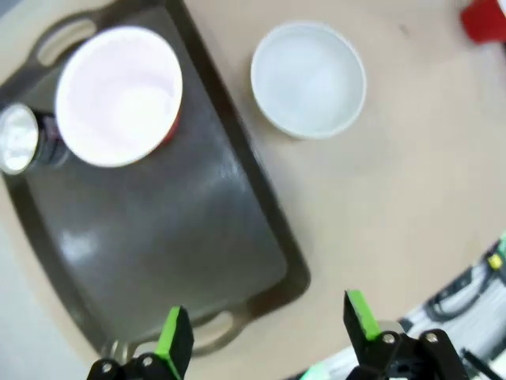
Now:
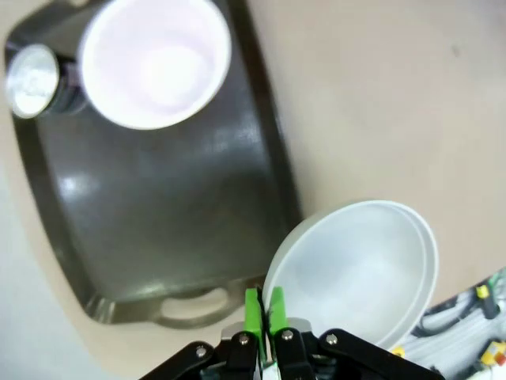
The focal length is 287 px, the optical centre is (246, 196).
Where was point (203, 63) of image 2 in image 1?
[164, 96]
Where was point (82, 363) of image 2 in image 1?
out of view
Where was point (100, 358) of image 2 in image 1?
out of view
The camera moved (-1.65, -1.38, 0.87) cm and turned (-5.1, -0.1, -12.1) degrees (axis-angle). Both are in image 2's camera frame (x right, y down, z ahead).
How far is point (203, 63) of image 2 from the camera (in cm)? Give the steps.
Same point in image 1: (164, 96)
Lens distortion: too large to triangulate
Depth ~ 25.1 cm
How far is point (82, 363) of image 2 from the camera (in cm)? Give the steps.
Same point in image 1: out of view, so can't triangulate
Depth ~ 34.3 cm
